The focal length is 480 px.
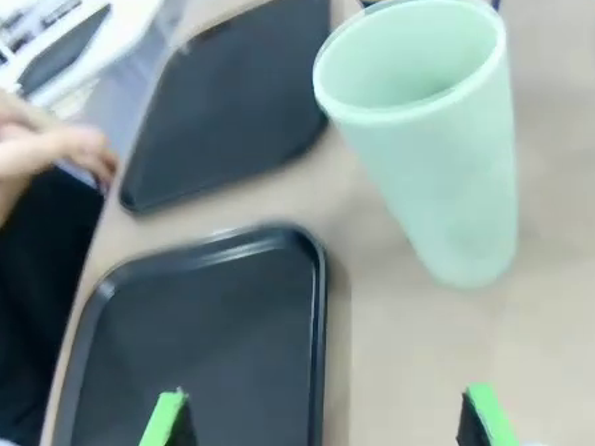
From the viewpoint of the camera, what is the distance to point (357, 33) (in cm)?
23.1

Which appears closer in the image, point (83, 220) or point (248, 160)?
point (248, 160)

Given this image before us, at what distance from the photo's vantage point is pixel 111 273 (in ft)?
1.509

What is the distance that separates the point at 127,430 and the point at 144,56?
109.7 cm

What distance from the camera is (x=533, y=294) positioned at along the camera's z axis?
0.276 m

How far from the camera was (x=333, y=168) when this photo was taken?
0.416 metres

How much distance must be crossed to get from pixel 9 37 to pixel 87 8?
2.942 metres

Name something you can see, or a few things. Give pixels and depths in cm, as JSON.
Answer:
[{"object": "tall pale mint-green tumbler", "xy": [431, 133], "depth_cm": 18.6}]

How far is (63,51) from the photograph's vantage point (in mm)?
1093

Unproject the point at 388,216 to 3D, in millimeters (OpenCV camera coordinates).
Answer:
(68, -6, 361)

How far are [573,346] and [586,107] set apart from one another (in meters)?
0.201

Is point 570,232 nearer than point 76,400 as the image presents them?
Yes

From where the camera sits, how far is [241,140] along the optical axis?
0.497 m

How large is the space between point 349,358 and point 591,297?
0.163 metres

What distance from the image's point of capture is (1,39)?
3494mm

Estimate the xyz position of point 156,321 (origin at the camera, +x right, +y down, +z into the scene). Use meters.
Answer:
(-0.126, 0.085, 0.408)

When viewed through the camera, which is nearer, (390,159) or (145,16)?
(390,159)

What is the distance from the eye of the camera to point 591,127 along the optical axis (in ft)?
1.051
